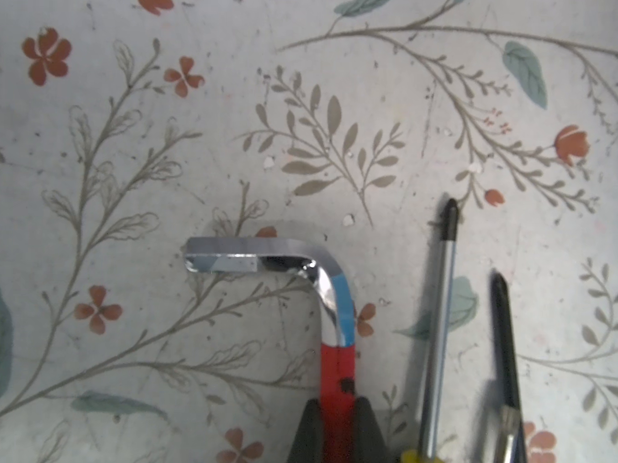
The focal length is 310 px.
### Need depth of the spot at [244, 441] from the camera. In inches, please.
3.9 in

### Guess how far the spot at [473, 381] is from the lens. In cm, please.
9.4 cm

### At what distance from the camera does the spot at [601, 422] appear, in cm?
8.9 cm

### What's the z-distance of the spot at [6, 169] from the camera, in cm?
11.0 cm

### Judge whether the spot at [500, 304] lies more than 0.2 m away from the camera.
no

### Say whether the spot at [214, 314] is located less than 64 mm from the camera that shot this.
no

